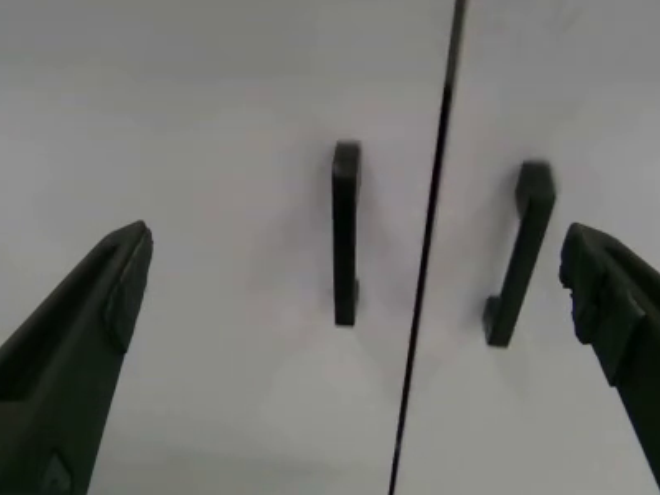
Q: distance camera the surface at [212, 53]
Report lengths in inches. Format: JSON
A: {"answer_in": 8.3}
Q: What is the distance between the camera and the surface at [73, 0] (inches)? Format: JSON
A: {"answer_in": 8.0}
Q: Which one's nearer, the surface at [84, 80] or the surface at [180, 476]? Format: JSON
A: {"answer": "surface at [84, 80]"}
